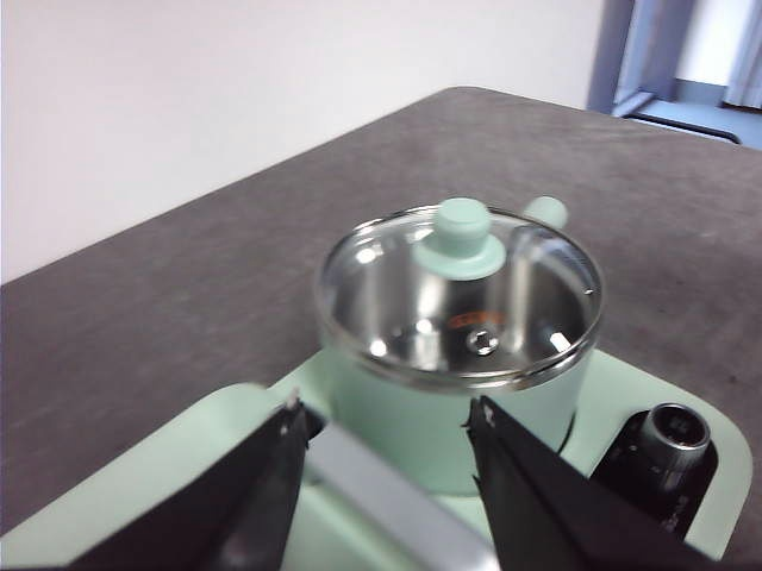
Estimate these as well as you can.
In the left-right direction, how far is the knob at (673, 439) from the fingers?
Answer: 0.159 m right, more or less.
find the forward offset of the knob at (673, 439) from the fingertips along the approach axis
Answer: About 0.153 m, forward only.
